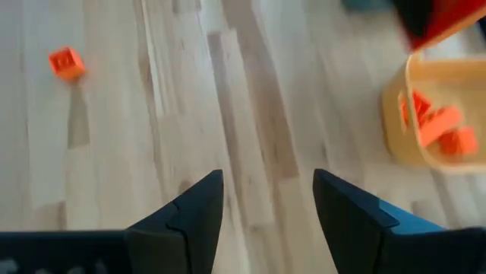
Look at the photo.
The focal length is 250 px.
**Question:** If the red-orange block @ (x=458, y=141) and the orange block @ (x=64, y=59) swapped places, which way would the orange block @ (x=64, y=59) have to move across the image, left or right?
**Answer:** right

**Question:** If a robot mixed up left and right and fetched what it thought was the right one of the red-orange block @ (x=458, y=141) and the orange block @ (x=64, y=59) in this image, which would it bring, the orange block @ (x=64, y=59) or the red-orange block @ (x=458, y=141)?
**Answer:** the orange block

